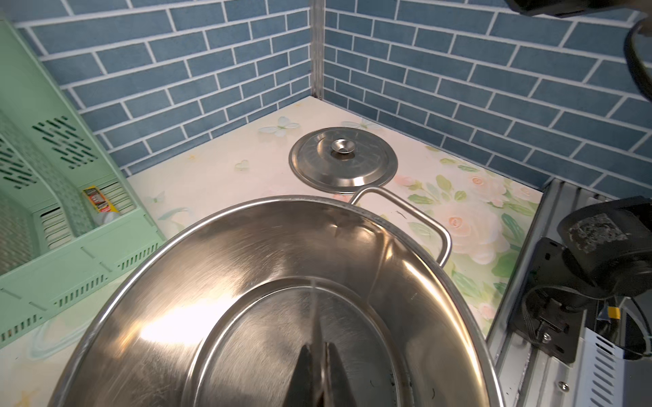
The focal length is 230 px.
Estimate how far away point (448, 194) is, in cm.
48.1
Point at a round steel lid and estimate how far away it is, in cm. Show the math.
Position in the image: (340, 158)
Edge pixels: (290, 153), (397, 168)
Span in pixels = √((397 − 290)² + (168 − 153)²) = 108 px
Real span ≈ 25.8 cm
Depth = focal length × real span / span in pixels = 230 × 25.8 / 108 = 54.9 cm
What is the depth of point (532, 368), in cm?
28.8
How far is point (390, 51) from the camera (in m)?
0.595
